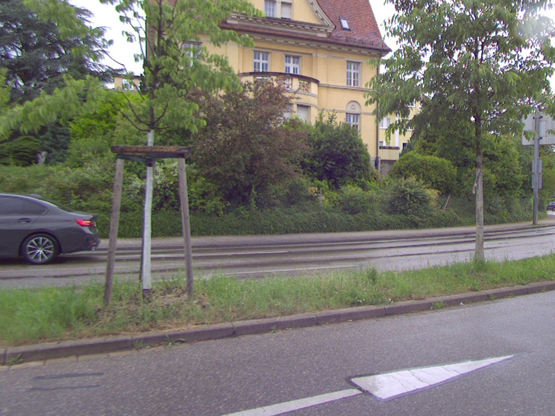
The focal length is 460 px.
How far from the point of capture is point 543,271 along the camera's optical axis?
793 centimetres

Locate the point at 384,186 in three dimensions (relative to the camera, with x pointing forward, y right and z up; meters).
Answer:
(24.80, 5.91, 1.14)

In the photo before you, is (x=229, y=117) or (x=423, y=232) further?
(x=423, y=232)

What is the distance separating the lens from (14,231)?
998 centimetres

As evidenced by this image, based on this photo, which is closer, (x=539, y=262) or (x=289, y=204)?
(x=539, y=262)

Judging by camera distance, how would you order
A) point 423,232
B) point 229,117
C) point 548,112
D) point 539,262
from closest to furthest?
point 539,262 → point 548,112 → point 229,117 → point 423,232

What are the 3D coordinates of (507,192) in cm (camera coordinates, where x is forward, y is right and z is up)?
(2888, 1530, 97)

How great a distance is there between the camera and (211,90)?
16.1 ft

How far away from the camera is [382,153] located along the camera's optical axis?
32.8 m

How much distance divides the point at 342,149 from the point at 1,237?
1519 cm

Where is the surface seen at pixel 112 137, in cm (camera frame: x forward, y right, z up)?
(1707, -577, 242)

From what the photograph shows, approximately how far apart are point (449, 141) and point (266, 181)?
633 inches

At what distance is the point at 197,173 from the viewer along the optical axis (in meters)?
16.7

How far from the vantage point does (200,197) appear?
16560 mm

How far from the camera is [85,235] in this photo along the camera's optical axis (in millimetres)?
10502

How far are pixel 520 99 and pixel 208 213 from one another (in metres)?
11.1

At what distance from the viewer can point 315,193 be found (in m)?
21.3

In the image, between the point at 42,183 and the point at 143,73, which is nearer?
the point at 143,73

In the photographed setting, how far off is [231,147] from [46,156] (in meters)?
9.44

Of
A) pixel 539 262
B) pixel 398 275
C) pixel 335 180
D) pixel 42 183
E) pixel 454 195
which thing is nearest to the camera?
pixel 398 275

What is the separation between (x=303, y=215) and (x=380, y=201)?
20.2 feet

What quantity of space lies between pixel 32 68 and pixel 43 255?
23.4 meters

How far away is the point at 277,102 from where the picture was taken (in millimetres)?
16352
